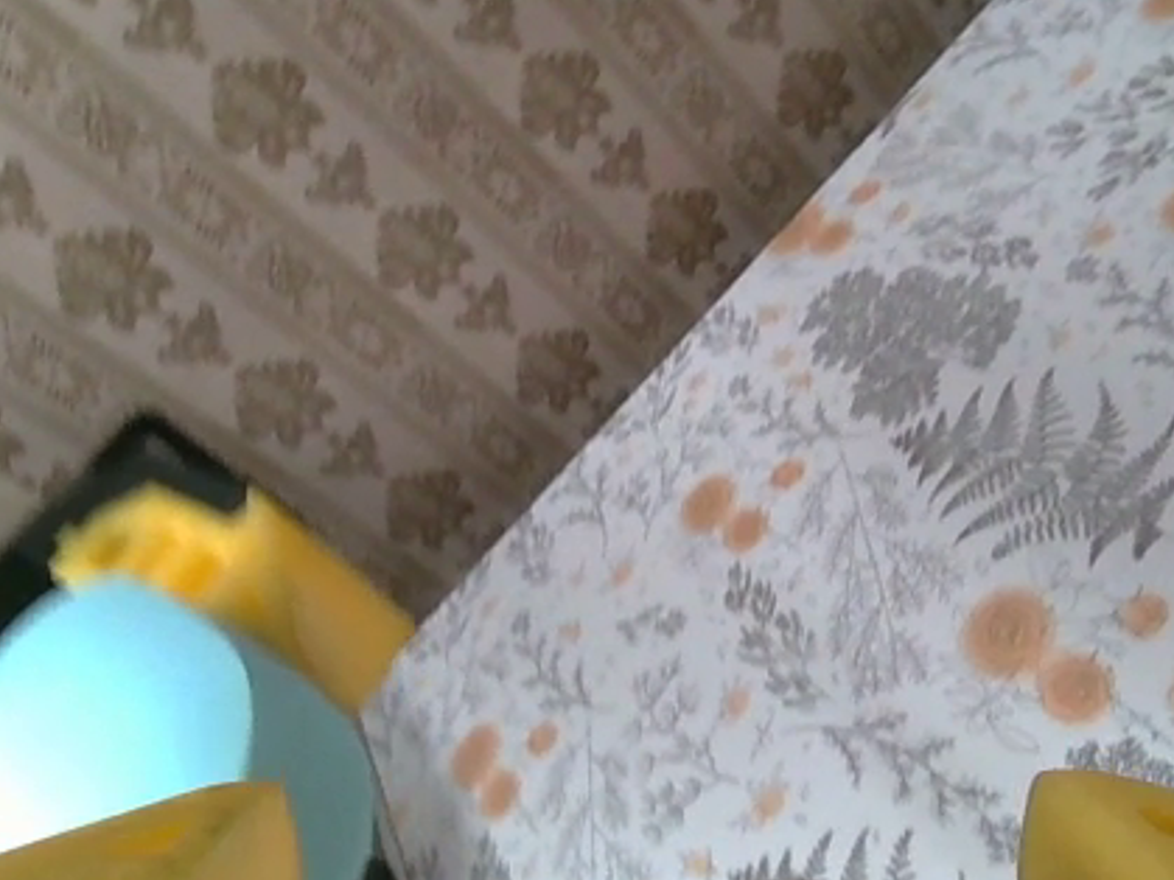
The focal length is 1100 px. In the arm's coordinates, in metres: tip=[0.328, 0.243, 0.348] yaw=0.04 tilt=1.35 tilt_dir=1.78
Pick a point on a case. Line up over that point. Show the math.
Case: pixel (93, 749)
Where the gripper would land: below the picture
Gap right in the picture: about -0.057 m
Gap up in the picture: about 0.017 m
Picture right, in the arm's axes = (cos(yaw), sin(yaw)) = (cos(0.04), sin(0.04)) = (0.999, 0.040)
Picture up, in the arm's axes = (-sin(yaw), cos(yaw)) = (-0.040, 0.999)
Move = gap right * picture right + gap up * picture up = -0.057 * (0.999, 0.040) + 0.017 * (-0.040, 0.999) = (-0.058, 0.015) m
Goal = tip + move = (0.328, 0.243) + (-0.058, 0.015) = (0.270, 0.258) m
Length of the move = sqrt((-0.058)^2 + 0.015^2) = 0.060 m
Already lined up (within 0.02 m)? 0.060 >= 0.02, so no
